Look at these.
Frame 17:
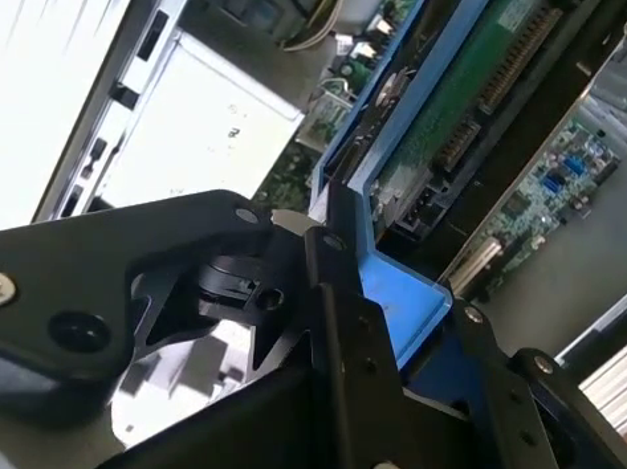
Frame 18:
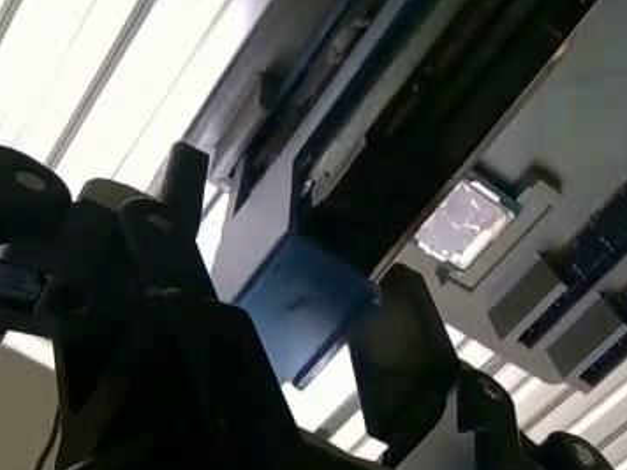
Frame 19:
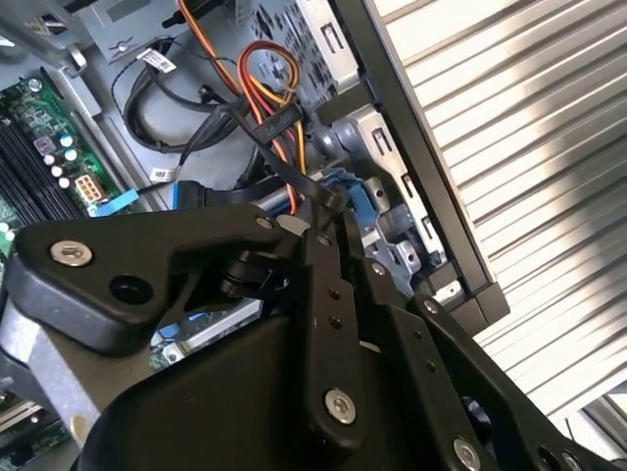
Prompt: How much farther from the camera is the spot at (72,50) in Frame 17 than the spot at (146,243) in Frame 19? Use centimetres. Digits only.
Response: 20.1

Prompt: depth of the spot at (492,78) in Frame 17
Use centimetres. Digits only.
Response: 12.8

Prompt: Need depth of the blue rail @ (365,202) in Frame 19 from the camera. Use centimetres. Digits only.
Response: 18.2

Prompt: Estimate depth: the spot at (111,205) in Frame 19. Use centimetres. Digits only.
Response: 28.0

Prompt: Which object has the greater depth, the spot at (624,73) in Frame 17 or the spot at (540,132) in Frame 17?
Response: spot at (624,73) in Frame 17

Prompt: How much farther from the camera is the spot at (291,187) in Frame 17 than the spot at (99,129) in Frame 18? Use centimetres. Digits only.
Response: 20.6

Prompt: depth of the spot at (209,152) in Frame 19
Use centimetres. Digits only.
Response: 32.1

